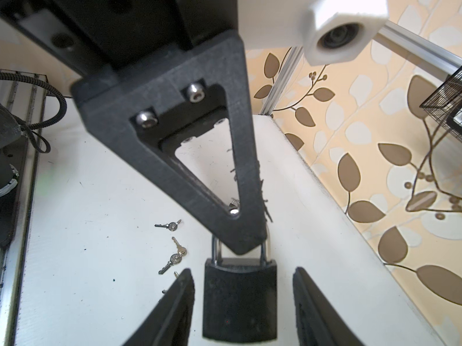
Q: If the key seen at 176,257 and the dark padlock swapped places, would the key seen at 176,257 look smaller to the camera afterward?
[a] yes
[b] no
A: [b]
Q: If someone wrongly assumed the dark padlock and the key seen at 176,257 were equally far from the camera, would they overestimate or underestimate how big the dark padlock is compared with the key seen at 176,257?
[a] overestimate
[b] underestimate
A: [a]
